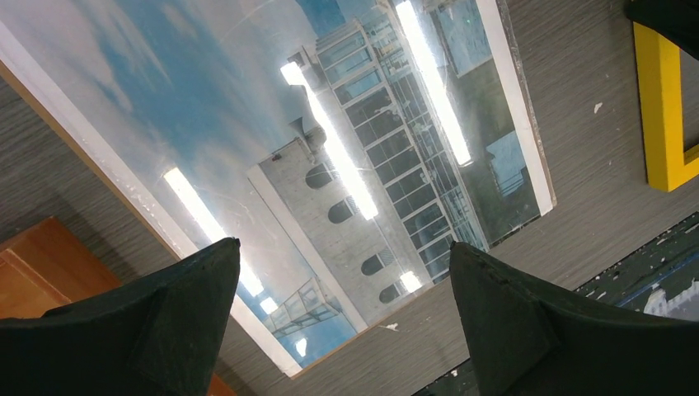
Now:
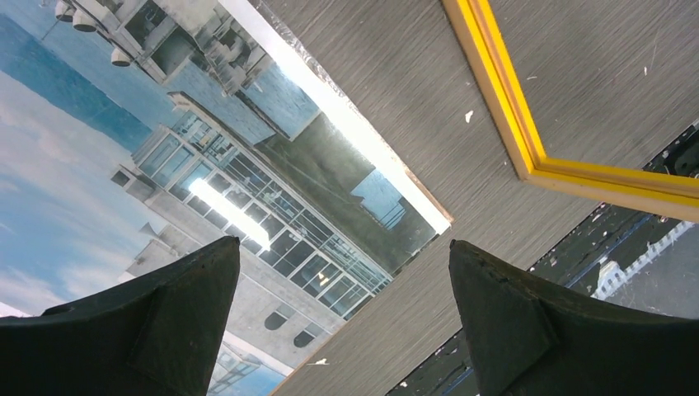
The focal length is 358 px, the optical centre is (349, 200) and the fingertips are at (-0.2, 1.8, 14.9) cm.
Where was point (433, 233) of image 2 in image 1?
[537, 212]
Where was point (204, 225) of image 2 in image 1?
[351, 138]
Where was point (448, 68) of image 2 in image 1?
[597, 56]
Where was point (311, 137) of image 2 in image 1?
[475, 80]
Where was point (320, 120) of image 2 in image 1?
[488, 66]
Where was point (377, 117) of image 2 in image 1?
[529, 82]
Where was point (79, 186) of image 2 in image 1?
[255, 54]
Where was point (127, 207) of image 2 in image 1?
[289, 94]
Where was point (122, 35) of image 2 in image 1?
out of view
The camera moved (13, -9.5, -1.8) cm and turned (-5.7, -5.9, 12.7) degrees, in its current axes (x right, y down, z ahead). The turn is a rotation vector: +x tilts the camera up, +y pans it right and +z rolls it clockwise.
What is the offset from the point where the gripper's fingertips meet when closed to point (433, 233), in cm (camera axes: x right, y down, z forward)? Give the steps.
Match in image 1: (537, 212)
Lens distortion: small
Corrected for the turn = (537, 212) rotated by (5.7, 5.9, -12.7) degrees = (582, 127)
Disparity in x = 582 - 433 = 149 px
Pixels from centre = 582 - 349 = 233 px
Depth = (focal length * move right - pixels from centre * move ahead) / disparity = (358 * 13 - 233 * (-1.8)) / 149 = (4654 - (-419.4)) / 149 = 5073.4 / 149 = 34.0 cm
Right of the camera = (x - centre x) * depth / focal length = (433 - 349) * 34.0 / 358 = 8.0 cm
Down from the camera = (y - centre y) * depth / focal length = (233 - 200) * 34.0 / 358 = 3.1 cm
From the fingertips = (right, down, depth) - fingertips = (8.0, 3.1, 34.0) - (-0.2, 1.8, 14.9) = (8.2, 1.3, 19.1) cm
Between the fingers? no
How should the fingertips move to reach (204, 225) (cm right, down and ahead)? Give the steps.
Match in image 1: (351, 138)
Lens distortion: small
Corrected for the turn = (351, 138) rotated by (5.7, 5.9, -12.7) degrees = (370, 97)
Disparity in x = 370 - 204 = 166 px
Pixels from centre = 370 - 349 = 21 px
Depth = (focal length * move right - pixels from centre * move ahead) / disparity = (358 * 13 - 21 * (-1.8)) / 166 = (4654 - (-37.8)) / 166 = 4691.8 / 166 = 28.3 cm
Right of the camera = (x - centre x) * depth / focal length = (204 - 349) * 28.3 / 358 = -11.5 cm
Down from the camera = (y - centre y) * depth / focal length = (225 - 200) * 28.3 / 358 = 2.0 cm
From the fingertips = (right, down, depth) - fingertips = (-11.5, 2.0, 28.3) - (-0.2, 1.8, 14.9) = (-11.3, 0.2, 13.4) cm
Between the fingers? no
